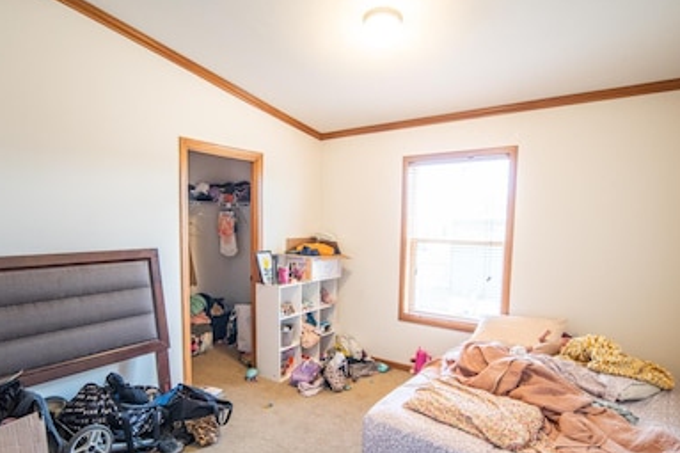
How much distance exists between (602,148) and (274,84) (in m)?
2.56

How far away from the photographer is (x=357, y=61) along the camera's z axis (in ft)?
8.58

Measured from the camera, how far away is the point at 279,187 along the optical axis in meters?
3.59

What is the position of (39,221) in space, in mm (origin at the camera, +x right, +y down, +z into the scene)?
(-1780, -16, 2009)

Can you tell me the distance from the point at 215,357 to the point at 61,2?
312 centimetres

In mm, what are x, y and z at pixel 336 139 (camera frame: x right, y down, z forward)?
(-77, -908, 4043)

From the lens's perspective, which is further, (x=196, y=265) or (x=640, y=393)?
(x=196, y=265)

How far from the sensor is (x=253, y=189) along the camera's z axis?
11.1 feet

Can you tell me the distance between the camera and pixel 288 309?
10.9ft

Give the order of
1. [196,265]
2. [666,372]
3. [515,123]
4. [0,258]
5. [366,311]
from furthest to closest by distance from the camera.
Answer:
[196,265] → [366,311] → [515,123] → [666,372] → [0,258]

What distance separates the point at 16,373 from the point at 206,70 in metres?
2.39

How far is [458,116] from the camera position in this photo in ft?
11.1

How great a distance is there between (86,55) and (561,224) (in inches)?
140

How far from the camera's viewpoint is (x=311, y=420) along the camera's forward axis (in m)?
2.54

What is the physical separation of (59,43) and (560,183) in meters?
3.57

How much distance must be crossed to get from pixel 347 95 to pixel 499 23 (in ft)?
4.26

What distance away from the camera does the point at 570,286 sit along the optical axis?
292 centimetres

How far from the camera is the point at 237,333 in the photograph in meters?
3.95

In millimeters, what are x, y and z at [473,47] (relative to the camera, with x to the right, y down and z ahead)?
(796, -1077, 2392)

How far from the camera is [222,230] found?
165 inches

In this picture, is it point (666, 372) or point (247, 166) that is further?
point (247, 166)

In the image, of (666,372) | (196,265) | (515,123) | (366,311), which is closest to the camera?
(666,372)

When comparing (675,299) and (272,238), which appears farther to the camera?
(272,238)
